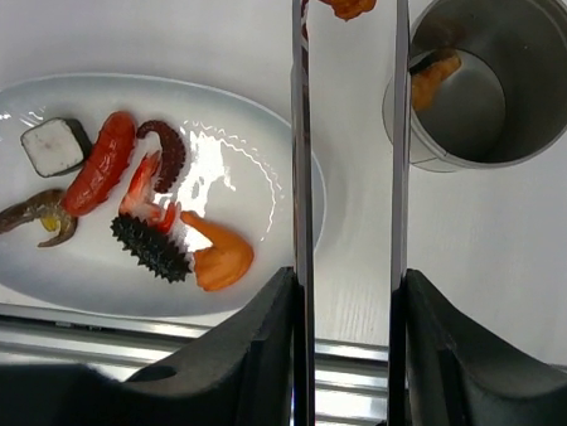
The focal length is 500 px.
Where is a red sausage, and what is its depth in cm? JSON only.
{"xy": [102, 161], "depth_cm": 39.5}
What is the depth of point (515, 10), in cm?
31.1
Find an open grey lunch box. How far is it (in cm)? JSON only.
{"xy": [490, 74], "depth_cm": 42.0}
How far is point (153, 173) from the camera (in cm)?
40.9
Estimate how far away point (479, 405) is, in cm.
6.1
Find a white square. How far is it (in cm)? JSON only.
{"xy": [56, 145], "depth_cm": 39.3}
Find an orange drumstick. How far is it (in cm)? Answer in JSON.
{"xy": [219, 255], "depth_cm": 40.3}
